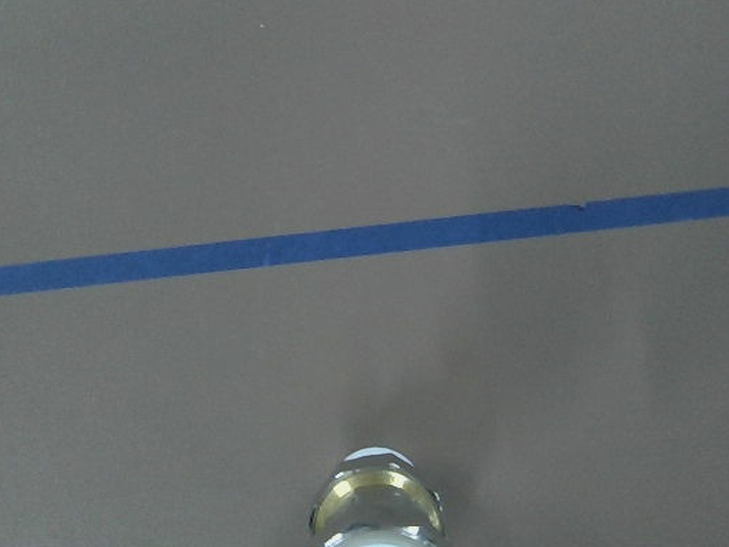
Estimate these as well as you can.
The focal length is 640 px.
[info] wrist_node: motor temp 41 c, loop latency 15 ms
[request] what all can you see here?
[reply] a strip of tape, a shiny rounded object and a plain greyish surface
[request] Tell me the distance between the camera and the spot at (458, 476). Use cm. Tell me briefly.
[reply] Estimated at 22.7 centimeters.
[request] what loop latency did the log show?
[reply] 15 ms
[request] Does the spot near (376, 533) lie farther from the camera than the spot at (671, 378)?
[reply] nope
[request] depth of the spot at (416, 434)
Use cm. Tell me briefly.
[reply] 22.6 centimeters from the camera.
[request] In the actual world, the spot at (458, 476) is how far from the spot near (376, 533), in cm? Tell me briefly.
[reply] Close to 7.8 centimeters.
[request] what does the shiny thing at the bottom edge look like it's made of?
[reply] shiny metal, maybe with some clear plastic or glass
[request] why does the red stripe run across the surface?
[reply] the stripe running across the surface is actually blue, not red.
